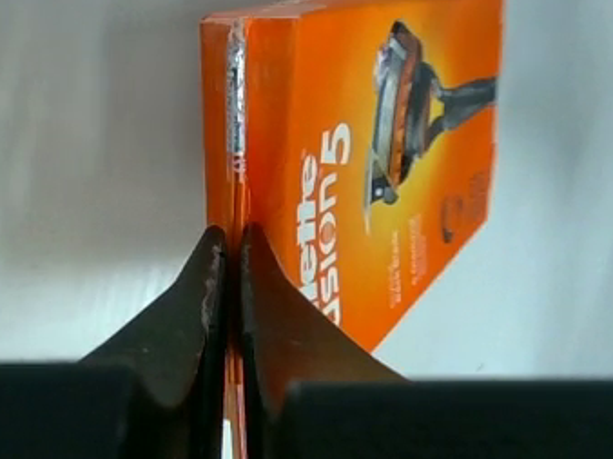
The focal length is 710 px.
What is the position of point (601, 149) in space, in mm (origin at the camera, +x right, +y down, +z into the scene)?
(170, -47, 426)

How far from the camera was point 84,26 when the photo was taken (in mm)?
185

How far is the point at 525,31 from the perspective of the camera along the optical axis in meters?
0.341

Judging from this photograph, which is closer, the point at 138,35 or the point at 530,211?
the point at 138,35

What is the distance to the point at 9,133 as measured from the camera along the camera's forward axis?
0.584 feet

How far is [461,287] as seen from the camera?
353 millimetres

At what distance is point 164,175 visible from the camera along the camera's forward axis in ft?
0.707

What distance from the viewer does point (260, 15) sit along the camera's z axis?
0.141m

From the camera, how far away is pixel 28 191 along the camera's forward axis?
7.30 inches

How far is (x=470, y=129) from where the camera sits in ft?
0.868

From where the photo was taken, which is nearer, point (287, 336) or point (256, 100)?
point (287, 336)

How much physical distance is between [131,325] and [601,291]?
1.422 ft

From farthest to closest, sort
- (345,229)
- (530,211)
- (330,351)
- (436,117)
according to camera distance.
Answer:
(530,211) → (436,117) → (345,229) → (330,351)

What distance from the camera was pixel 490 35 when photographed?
10.60 inches

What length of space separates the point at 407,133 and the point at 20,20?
0.366 feet

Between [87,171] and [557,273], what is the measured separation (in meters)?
0.307

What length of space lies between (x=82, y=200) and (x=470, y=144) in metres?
0.144

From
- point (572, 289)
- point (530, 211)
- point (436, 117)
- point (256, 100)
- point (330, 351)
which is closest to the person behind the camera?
point (330, 351)

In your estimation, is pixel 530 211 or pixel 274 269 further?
pixel 530 211

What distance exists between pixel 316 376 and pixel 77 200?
139mm

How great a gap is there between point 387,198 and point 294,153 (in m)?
0.060

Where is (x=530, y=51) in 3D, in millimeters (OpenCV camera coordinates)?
(108, -87, 349)

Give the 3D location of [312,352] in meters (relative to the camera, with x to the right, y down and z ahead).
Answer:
(0.001, 0.014, 0.084)
